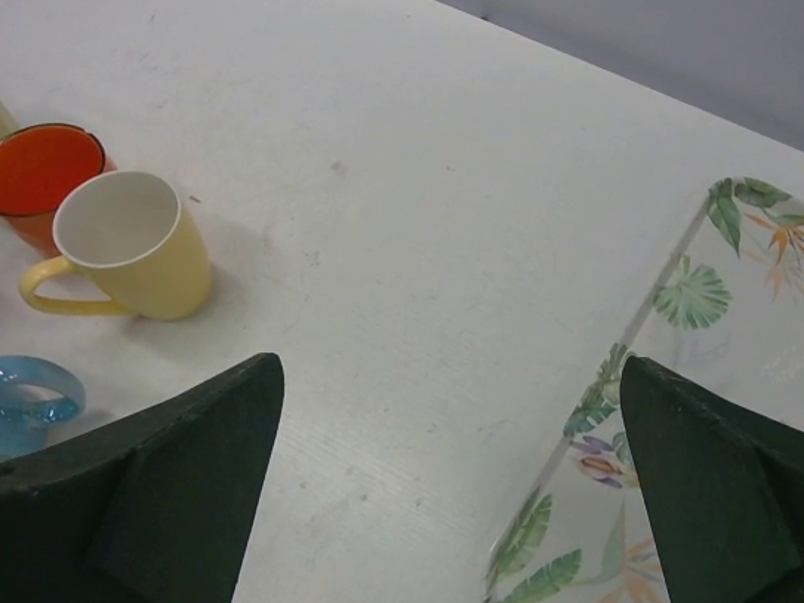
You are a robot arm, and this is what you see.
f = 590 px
Horizontal centring requires the yellow mug to move toward the right.
As viewed by the camera, the leaf-print tray seen at <735, 317> sits, relative to the gripper fingers, on the right.
